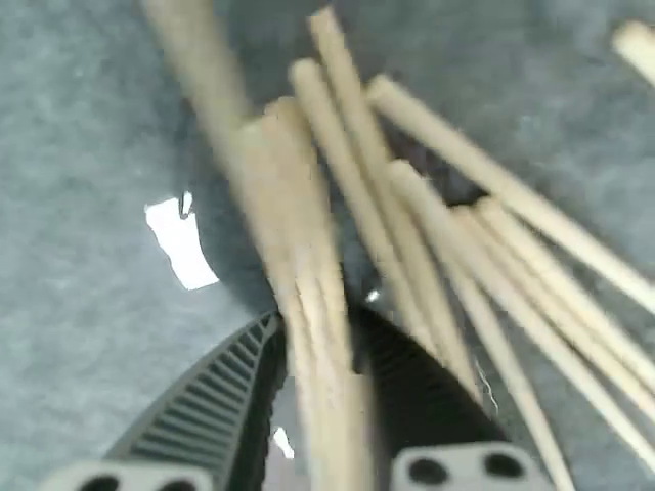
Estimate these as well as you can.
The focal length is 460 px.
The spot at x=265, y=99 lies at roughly 0.083 m from the camera.
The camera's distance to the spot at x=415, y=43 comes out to 0.080 m.
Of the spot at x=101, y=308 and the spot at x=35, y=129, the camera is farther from the spot at x=101, y=308.
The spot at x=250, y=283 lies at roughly 0.105 m from the camera.
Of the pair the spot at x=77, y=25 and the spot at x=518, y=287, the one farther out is the spot at x=518, y=287.
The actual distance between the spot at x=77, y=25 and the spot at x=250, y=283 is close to 0.059 m.
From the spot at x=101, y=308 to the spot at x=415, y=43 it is 0.089 m.
